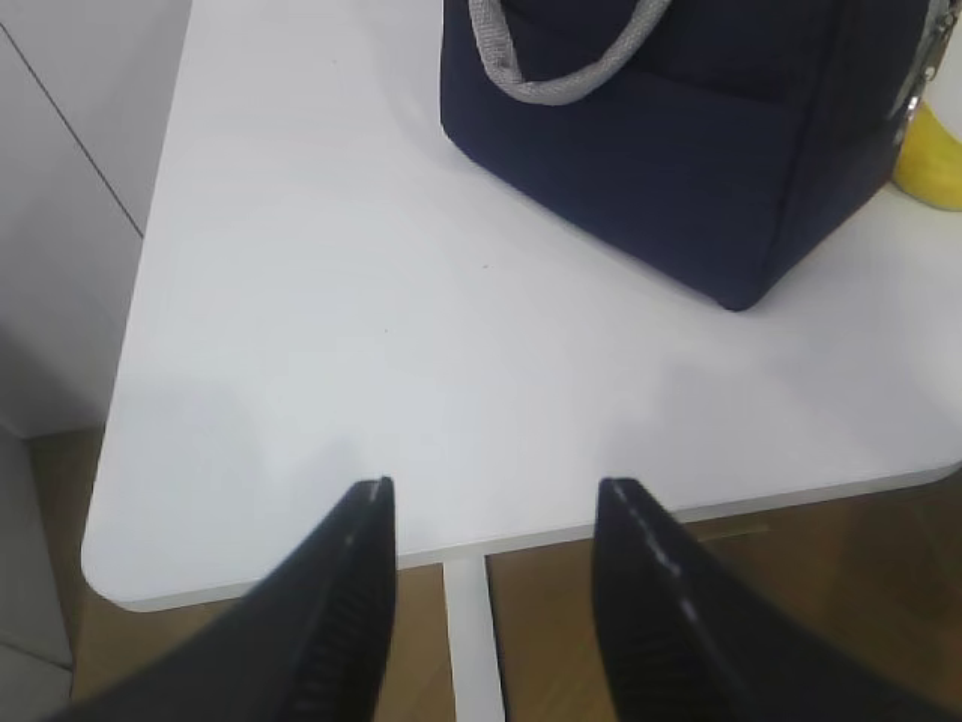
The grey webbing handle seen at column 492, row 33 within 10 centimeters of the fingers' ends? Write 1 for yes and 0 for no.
0
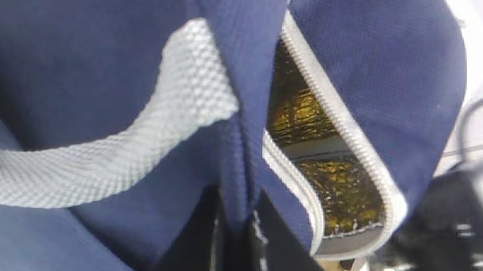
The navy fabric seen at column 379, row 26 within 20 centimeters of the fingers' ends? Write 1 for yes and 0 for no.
1
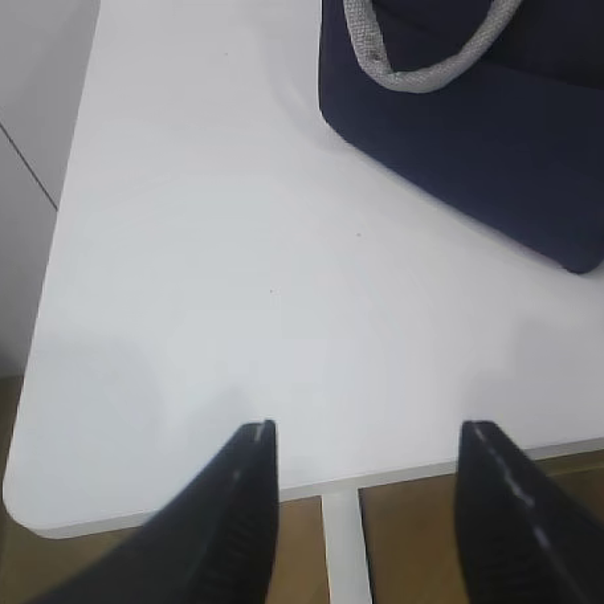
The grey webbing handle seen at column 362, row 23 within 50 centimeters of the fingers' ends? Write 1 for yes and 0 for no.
1
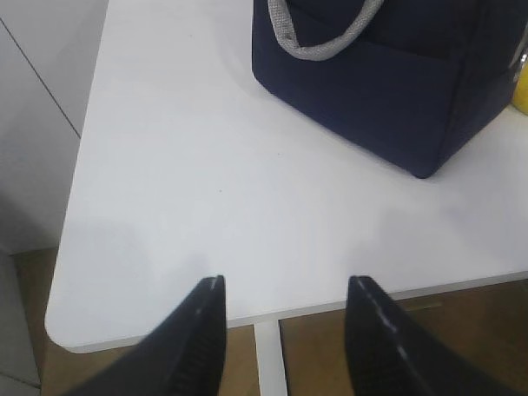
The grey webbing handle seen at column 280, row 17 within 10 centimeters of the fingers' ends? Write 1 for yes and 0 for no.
0
